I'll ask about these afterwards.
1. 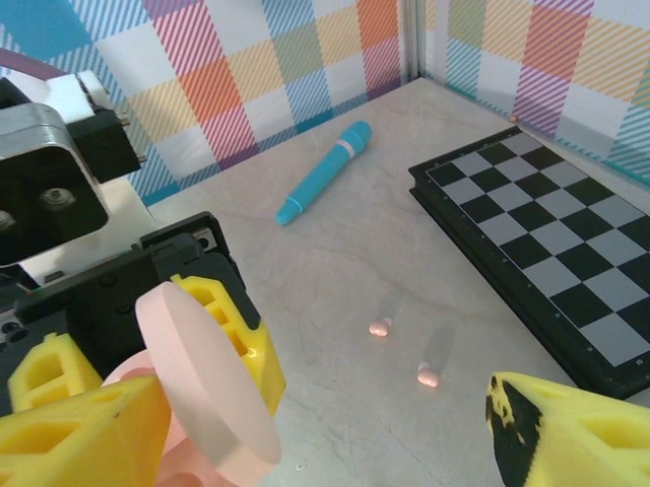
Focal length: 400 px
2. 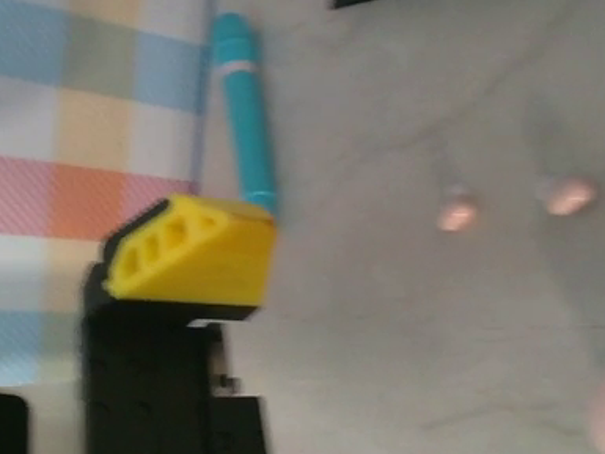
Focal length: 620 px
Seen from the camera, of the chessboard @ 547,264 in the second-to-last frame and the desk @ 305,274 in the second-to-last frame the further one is the desk.
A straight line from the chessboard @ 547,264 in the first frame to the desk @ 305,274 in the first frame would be 28.5 centimeters long.
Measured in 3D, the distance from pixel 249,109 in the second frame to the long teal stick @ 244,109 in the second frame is 0.4 centimeters.
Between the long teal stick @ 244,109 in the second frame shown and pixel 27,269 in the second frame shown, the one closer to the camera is the long teal stick @ 244,109 in the second frame shown.
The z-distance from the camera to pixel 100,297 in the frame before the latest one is 15.8 centimeters.
